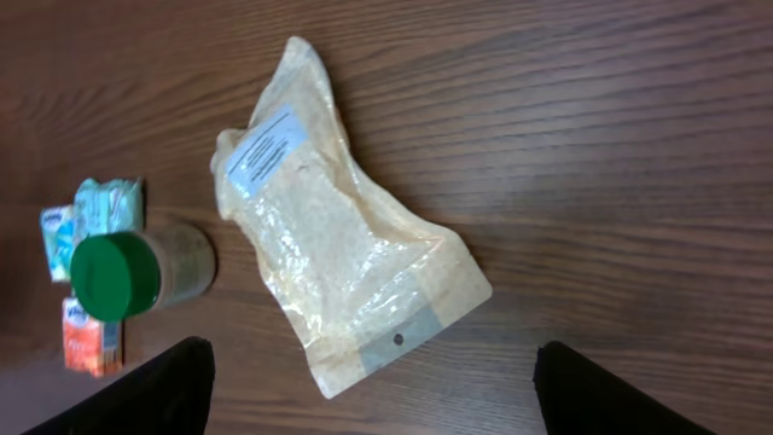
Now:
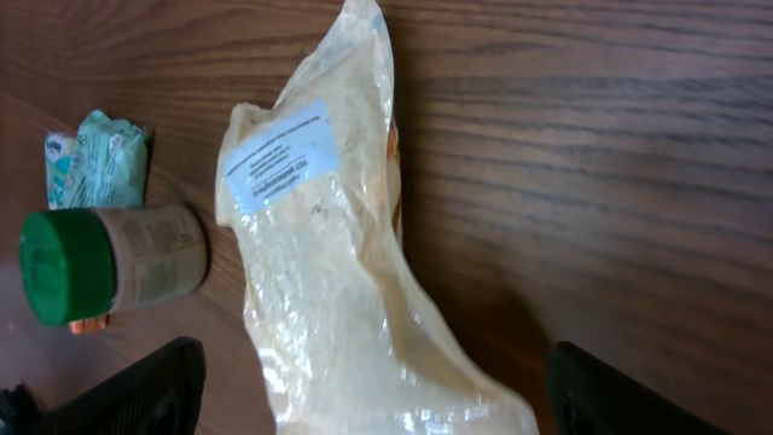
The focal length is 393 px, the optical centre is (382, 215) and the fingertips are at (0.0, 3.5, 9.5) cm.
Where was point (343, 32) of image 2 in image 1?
[289, 64]
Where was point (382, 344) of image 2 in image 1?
[363, 233]
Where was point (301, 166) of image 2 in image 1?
[284, 144]
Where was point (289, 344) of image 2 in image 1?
[299, 278]
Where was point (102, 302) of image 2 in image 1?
[152, 294]
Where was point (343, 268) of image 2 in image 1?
[326, 199]
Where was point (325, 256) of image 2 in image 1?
[312, 196]
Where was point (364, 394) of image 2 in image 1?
[361, 274]
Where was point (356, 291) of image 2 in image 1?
[337, 211]
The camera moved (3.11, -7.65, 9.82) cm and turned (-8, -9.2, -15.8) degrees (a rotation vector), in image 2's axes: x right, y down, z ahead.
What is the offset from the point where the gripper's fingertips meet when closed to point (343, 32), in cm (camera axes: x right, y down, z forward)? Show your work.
In image 1: (289, 64)
Lens distortion: small
With the camera's turn undone = (289, 64) rotated by (8, 9.2, 15.8) degrees = (403, -12)
Disparity in x = 403 − 343 = 60 px
Pixels from centre = 403 − 382 = 21 px
Depth = (focal length × move right − pixels from centre × move ahead) ÷ disparity = (393 × 3.11 − 21 × 9.82) ÷ 60 = (1222.23 − 206.22) ÷ 60 = 1016.01 ÷ 60 = 16.9 cm
Right of the camera = (x − centre x) × depth ÷ focal length = (343 − 382) × 16.9 ÷ 393 = -1.7 cm
Down from the camera = (y − centre y) × depth ÷ focal length = (32 − 215) × 16.9 ÷ 393 = -7.9 cm
From the fingertips = (right, down, depth) − fingertips = (-1.7, -7.9, 16.9) − (0.0, 3.5, 9.5) = (-1.7, -11.4, 7.4) cm
Would closing now pinch that exact spot? no
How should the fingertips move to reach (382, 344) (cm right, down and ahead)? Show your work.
In image 1: (363, 233)
Lens distortion: small
With the camera's turn undone = (363, 233) rotated by (8, 9.2, 15.8) degrees = (429, 181)
Disparity in y = 181 − 344 = -163 px
Pixels from centre = 181 − 215 = -34 px
Depth = (focal length × move down − pixels from centre × move ahead) ÷ disparity = (393 × (-7.65) − (-34) × 9.82) ÷ (-163) = (-3006.45 − (-333.88)) ÷ (-163) = -2672.57 ÷ (-163) = 16.4 cm
Right of the camera = (x − centre x) × depth ÷ focal length = (382 − 382) × 16.4 ÷ 393 = 0.0 cm
Down from the camera = (y − centre y) × depth ÷ focal length = (344 − 215) × 16.4 ÷ 393 = 5.4 cm
From the fingertips = (right, down, depth) − fingertips = (0.0, 5.4, 16.4) − (0.0, 3.5, 9.5) = (0.0, 1.9, 6.9) cm
Would closing now pinch that exact spot? no
